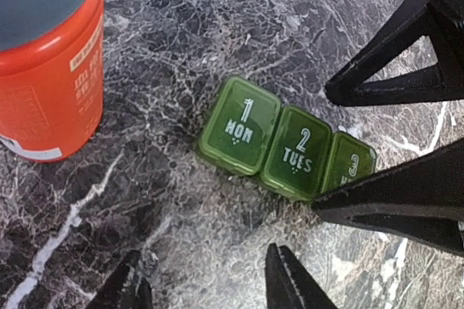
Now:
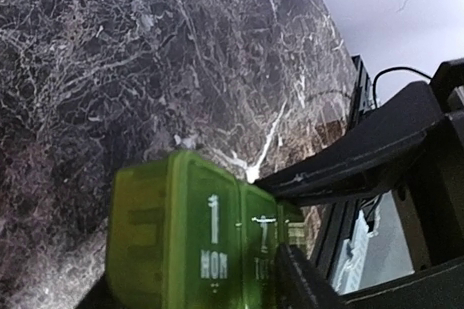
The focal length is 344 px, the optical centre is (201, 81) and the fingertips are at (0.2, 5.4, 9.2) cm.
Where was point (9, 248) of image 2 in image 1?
[174, 243]
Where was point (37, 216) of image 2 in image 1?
[202, 213]
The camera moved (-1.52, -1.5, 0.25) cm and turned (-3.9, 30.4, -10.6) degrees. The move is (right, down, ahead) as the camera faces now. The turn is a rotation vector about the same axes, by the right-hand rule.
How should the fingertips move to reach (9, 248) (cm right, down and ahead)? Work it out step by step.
Same point in image 1: (174, 243)
Lens distortion: too large to triangulate
Depth ≈ 11.1 cm
Right of the camera ≈ -7.6 cm
Down from the camera ≈ 6.6 cm
Offset = (right, down, depth) − fingertips = (-7.6, 6.6, 11.1) − (0.2, 5.4, 9.2) = (-7.8, 1.2, 1.9) cm
Would the fingertips close on that exact spot? no
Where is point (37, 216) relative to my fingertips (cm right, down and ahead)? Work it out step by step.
Same point in image 1: (202, 213)
Lens distortion: too large to triangulate
Depth ≈ 12.5 cm
Right of the camera ≈ -6.8 cm
Down from the camera ≈ 5.6 cm
Offset = (right, down, depth) − fingertips = (-6.8, 5.6, 12.5) − (0.2, 5.4, 9.2) = (-7.0, 0.2, 3.3) cm
Would the fingertips close on that exact spot? no
